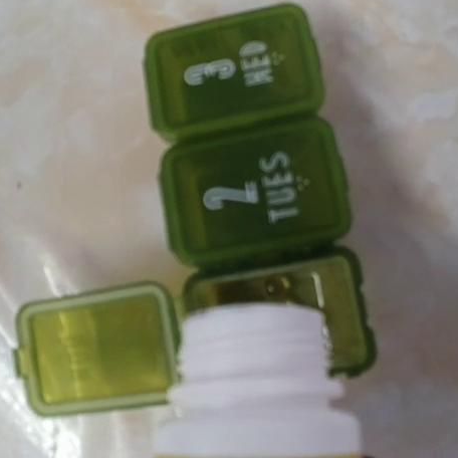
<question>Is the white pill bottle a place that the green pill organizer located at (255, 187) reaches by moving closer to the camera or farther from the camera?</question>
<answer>closer</answer>
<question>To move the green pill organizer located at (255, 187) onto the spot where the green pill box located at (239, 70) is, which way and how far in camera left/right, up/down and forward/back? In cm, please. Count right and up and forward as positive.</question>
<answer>-0.4, 2.7, 0.4</answer>
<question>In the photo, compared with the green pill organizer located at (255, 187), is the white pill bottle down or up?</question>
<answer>down</answer>
